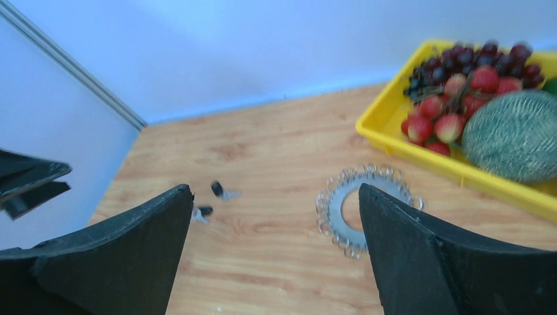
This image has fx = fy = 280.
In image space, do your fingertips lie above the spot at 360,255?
yes
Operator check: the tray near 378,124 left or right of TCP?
right
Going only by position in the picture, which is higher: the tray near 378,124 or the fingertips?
the tray near 378,124
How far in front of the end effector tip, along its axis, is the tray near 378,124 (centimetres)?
30.2
